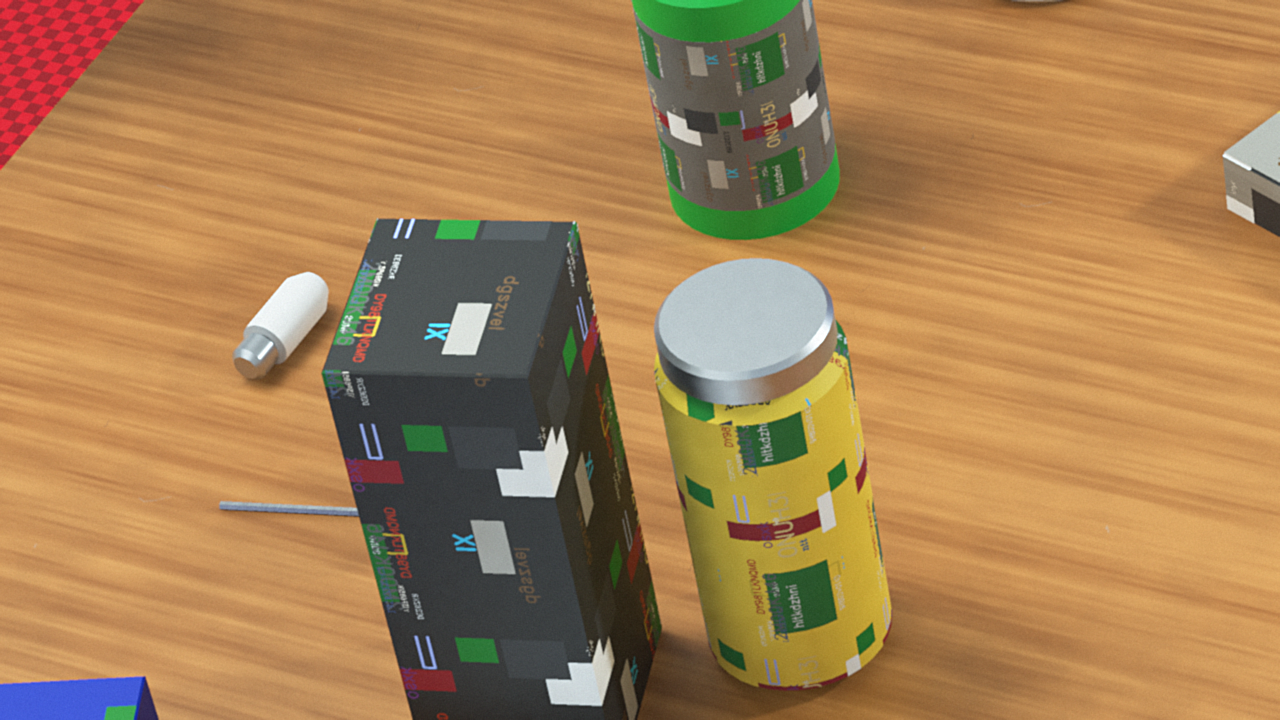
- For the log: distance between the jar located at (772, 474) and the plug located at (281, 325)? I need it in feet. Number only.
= 1.0
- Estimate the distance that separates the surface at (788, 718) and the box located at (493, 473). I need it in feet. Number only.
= 0.6
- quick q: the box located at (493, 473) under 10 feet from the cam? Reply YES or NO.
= YES
